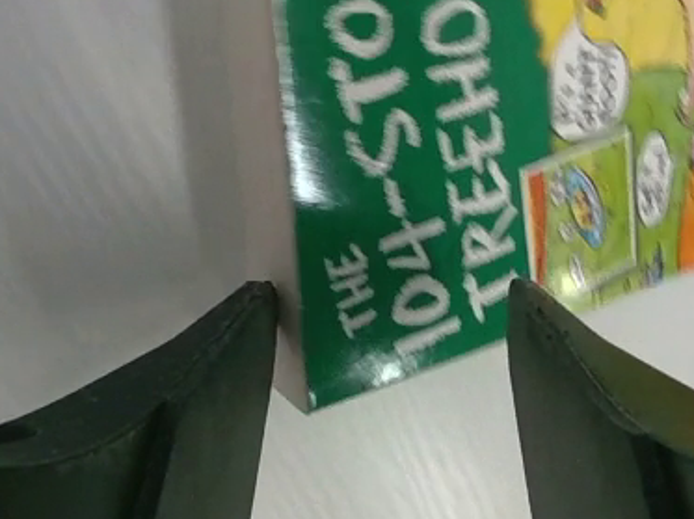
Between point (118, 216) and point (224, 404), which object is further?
point (118, 216)

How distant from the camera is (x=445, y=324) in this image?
0.161 meters

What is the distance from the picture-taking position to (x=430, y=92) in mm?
144

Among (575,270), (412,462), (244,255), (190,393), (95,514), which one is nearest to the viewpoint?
(95,514)

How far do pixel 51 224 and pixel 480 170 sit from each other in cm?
8.7

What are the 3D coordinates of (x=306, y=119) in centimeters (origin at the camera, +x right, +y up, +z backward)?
(-0.7, 2.6, -13.2)

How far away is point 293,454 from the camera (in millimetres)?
179

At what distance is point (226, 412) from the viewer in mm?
109

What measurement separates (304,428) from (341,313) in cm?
4.5

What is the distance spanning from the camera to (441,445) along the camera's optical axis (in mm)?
204

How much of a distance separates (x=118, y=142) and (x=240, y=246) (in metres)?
0.034

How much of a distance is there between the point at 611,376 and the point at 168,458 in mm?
55

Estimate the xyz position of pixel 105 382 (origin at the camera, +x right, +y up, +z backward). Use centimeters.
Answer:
(-3.1, -1.6, -9.6)

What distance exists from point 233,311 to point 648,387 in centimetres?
6.8

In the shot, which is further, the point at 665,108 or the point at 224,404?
the point at 665,108

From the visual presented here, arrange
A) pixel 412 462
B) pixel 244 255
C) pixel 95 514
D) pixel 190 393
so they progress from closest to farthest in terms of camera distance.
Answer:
1. pixel 95 514
2. pixel 190 393
3. pixel 244 255
4. pixel 412 462

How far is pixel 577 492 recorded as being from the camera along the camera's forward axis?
9.0 centimetres

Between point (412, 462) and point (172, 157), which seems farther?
point (412, 462)

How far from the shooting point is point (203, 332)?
0.115 meters

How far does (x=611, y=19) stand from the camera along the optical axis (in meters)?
0.165

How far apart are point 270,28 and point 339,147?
0.082ft

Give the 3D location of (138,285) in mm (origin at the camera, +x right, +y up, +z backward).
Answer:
(-42, -5, -149)

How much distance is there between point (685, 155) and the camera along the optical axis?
192 mm
